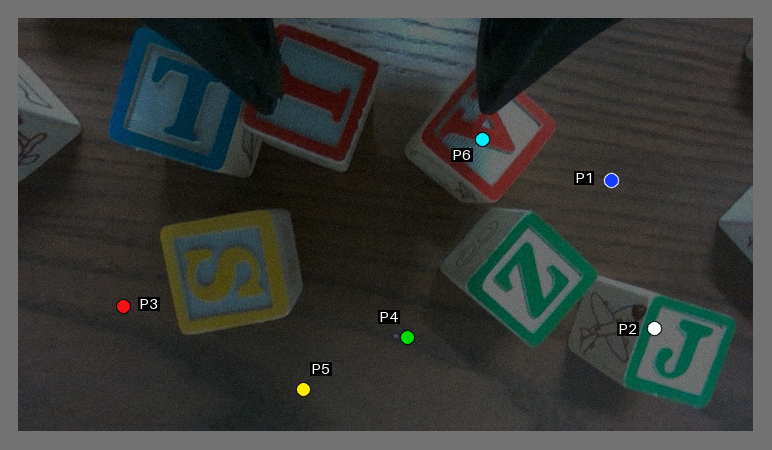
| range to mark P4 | 5 inches |
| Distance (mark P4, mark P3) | 4 inches |
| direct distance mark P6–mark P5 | 4 inches |
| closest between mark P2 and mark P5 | mark P2 |
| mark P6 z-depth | 4 inches |
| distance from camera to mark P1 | 5 inches |
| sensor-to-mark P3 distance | 5 inches |
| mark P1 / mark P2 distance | 2 inches |
